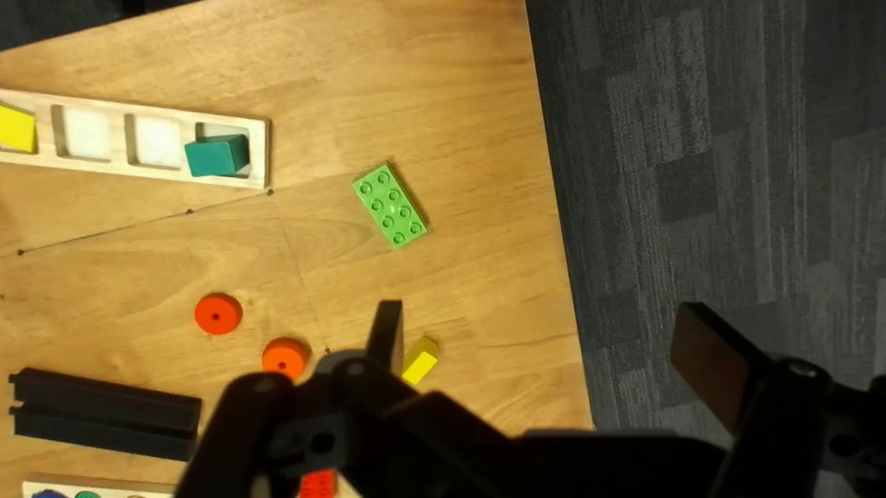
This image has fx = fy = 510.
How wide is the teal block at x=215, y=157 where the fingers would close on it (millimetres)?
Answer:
29 mm
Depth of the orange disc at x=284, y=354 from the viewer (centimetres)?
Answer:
44.2 cm
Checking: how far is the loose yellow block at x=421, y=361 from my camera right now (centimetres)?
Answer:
44.5 cm
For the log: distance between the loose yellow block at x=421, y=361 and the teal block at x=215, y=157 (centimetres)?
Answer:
23.3 cm
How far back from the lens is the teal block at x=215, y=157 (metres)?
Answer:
0.366 m
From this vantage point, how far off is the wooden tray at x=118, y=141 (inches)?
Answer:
15.1 in
